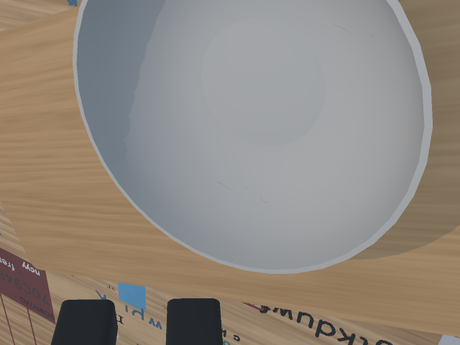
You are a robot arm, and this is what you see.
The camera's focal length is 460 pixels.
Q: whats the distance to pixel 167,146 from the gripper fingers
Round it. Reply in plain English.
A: From the end effector fingertips to pixel 167,146 it is 21 cm.
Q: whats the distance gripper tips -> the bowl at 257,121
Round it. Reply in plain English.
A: Measured from the fingertips, the bowl is 20 cm away.
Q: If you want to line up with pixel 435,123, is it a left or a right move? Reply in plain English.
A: Horizontally, pixel 435,123 is offset from the gripper to the right.
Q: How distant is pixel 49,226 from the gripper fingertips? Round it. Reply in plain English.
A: Right now, pixel 49,226 is 38 cm from the gripper tips.
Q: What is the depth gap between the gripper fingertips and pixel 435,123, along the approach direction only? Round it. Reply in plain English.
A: Counting only the direction the gripper points, pixel 435,123 is ahead of the jaw tips by 14 cm.
